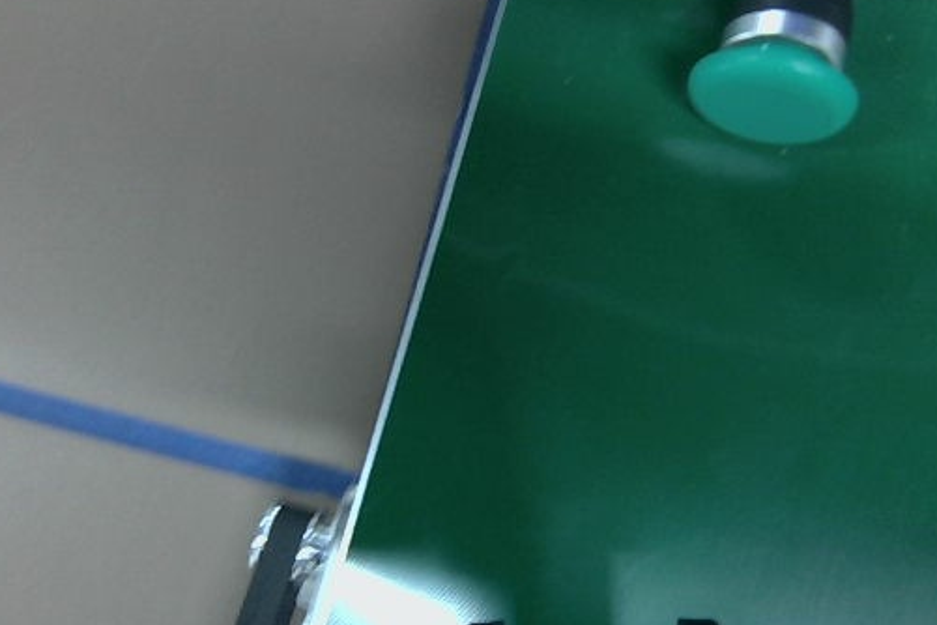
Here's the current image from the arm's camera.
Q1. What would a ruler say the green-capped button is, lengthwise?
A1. It's 3.8 cm long.

